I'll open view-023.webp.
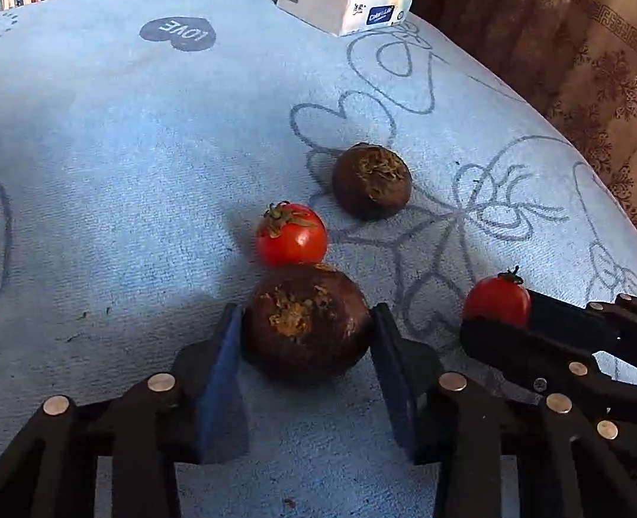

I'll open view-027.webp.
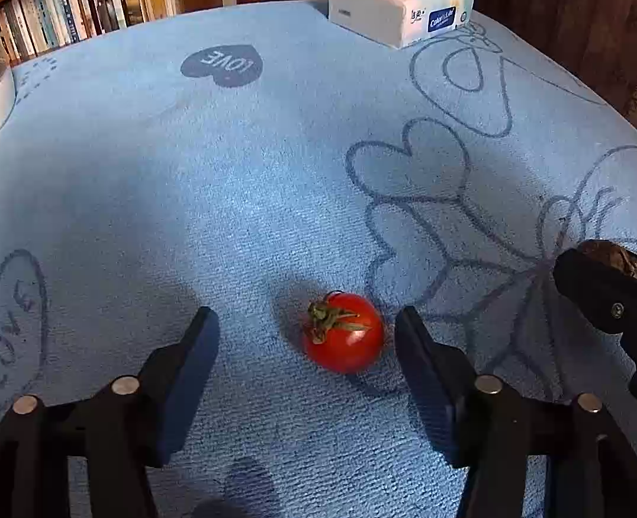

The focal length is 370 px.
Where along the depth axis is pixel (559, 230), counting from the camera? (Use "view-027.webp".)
16.0 cm
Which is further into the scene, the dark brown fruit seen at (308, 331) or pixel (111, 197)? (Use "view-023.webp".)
pixel (111, 197)
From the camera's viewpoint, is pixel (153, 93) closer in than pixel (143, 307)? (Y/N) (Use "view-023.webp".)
N
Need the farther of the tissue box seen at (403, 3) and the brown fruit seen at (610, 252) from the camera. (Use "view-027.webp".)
the tissue box
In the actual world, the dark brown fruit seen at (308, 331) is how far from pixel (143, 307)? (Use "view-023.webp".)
6.1 cm
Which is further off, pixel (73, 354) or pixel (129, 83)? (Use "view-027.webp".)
pixel (129, 83)
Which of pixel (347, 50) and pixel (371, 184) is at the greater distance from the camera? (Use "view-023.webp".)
pixel (347, 50)
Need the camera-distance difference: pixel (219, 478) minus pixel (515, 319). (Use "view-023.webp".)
-2.9 cm
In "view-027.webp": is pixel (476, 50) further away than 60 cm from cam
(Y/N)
N
